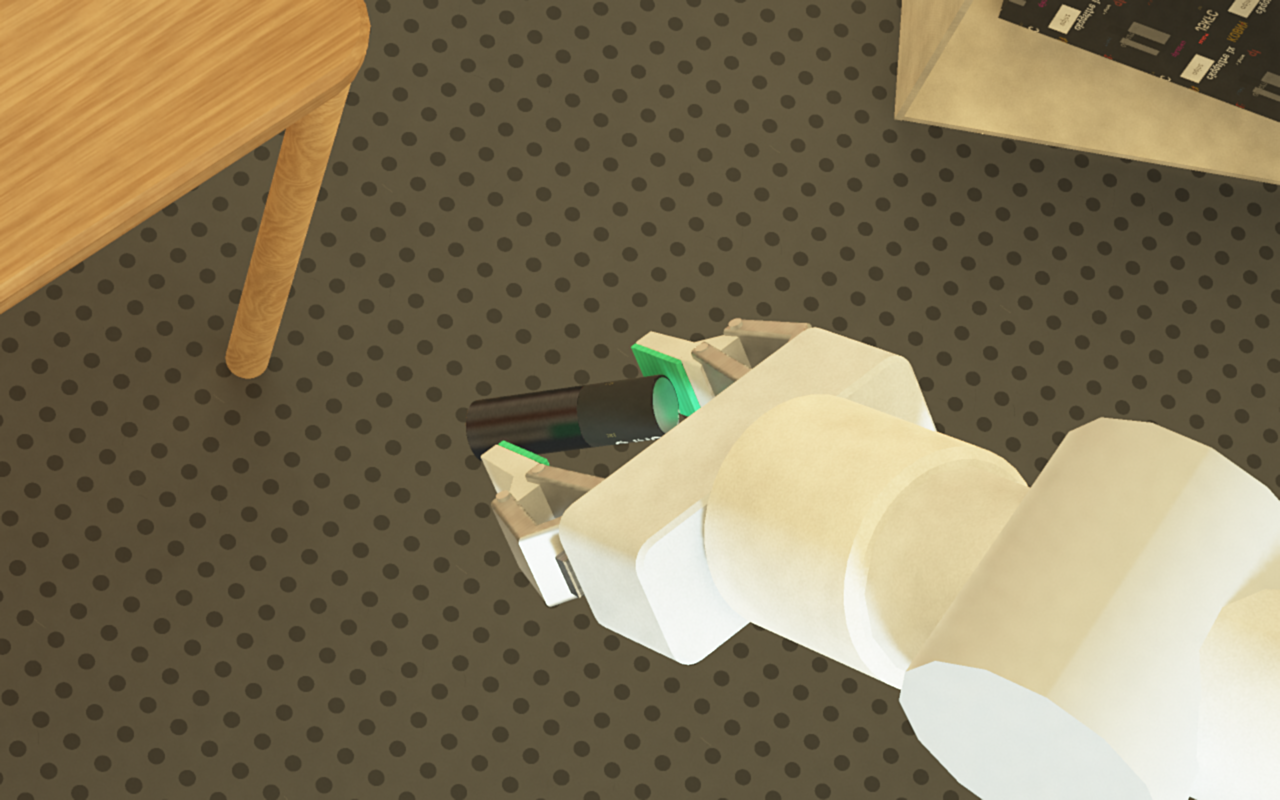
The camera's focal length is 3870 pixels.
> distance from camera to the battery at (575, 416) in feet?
4.2 ft.
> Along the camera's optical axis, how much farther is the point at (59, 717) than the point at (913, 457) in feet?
Around 4.2 ft, I think.
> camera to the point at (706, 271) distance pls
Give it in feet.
That's 8.6 ft.
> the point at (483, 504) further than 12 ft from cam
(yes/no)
No.
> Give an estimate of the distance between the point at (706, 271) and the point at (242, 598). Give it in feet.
roughly 1.3 ft
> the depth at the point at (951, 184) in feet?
Estimated at 8.8 ft.
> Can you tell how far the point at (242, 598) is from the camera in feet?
It's 8.1 ft away.
